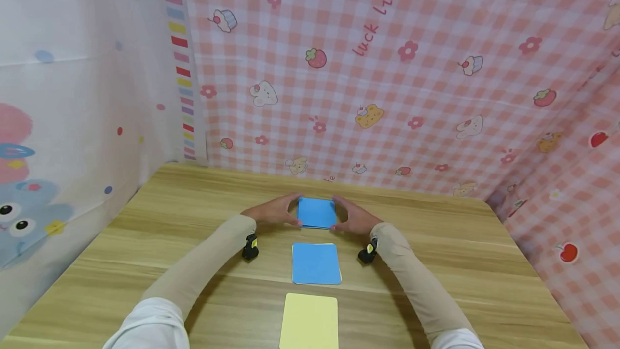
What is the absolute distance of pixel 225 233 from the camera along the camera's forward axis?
46.5 cm

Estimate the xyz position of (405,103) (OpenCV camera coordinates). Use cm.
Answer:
(22.2, -18.4, 57.5)

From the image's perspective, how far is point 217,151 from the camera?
2.351ft

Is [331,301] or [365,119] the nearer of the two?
[331,301]

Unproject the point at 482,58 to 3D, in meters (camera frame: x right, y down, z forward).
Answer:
(0.345, -0.257, 0.495)

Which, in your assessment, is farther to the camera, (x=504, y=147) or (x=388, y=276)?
(x=504, y=147)

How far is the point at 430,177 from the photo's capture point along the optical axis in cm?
72.5

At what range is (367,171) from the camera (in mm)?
728

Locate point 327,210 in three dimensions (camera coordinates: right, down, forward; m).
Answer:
(0.048, 0.108, 0.675)

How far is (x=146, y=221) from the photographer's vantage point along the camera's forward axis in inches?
22.64

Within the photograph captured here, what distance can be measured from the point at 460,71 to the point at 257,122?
18.42 inches

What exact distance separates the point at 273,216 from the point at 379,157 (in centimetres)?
34.8

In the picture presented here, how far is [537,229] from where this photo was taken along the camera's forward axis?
0.624 meters

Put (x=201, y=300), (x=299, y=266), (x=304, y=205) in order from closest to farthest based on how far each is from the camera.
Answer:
(x=201, y=300)
(x=299, y=266)
(x=304, y=205)

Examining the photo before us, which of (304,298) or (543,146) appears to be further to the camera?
(543,146)

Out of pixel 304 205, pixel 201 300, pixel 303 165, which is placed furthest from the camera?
pixel 303 165

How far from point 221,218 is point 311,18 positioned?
0.516 meters

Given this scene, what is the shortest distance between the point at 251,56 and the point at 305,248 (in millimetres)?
488

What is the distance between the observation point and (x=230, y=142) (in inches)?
27.28

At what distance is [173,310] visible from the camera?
1.077 feet

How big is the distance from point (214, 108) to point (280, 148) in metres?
0.199

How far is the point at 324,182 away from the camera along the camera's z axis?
765mm

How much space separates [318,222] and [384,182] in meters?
0.257
